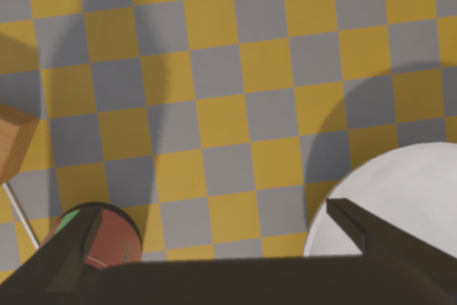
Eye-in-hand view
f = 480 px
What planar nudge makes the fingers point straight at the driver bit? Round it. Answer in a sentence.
The end effector points straight at the driver bit after shifting 11 centimeters left and 5 centimeters down.
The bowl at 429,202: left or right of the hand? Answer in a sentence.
The side of the gripper that the bowl is on is the right.
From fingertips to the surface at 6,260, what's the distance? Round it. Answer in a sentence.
The surface at 6,260 lies roughly 20 centimeters from the fingertips.
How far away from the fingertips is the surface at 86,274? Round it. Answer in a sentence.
Measured at the fingertips, my distance to the surface at 86,274 is 7 centimeters.
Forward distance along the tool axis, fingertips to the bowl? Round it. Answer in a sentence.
The fingertips would draw level with the bowl after a forward move of 15 centimeters.
